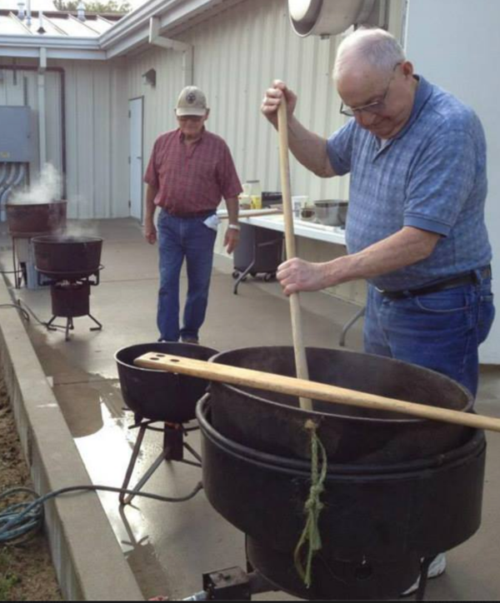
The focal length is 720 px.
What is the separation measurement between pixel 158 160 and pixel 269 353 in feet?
11.4

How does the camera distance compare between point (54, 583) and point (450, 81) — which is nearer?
point (54, 583)

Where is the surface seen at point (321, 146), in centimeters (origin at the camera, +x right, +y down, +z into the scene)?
(27, -59, 276)

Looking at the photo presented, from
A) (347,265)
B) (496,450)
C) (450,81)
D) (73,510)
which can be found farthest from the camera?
(450,81)

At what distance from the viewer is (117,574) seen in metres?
2.32

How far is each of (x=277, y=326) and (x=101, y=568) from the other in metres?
4.26

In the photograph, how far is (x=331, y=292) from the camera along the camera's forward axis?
26.3 ft

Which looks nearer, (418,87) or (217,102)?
(418,87)

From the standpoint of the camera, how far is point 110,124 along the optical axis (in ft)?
49.4

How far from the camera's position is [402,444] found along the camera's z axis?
5.47 ft

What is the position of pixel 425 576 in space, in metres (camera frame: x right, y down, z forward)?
(0.48, 0.75, 1.97)

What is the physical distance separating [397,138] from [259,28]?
23.6 ft

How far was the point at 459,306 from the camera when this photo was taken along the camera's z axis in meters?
2.43

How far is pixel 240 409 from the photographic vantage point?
1.79m

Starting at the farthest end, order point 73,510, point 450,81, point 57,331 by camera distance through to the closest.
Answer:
1. point 57,331
2. point 450,81
3. point 73,510

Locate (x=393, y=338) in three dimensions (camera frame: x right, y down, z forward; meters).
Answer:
(0.51, 0.13, 2.55)

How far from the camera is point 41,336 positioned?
6.06 meters

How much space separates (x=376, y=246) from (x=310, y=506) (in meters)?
0.85

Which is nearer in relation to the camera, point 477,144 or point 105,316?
point 477,144

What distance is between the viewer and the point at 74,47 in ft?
45.7

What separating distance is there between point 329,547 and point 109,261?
8.64 metres

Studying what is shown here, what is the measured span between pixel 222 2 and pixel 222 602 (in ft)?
29.1

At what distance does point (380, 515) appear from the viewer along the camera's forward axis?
5.41ft
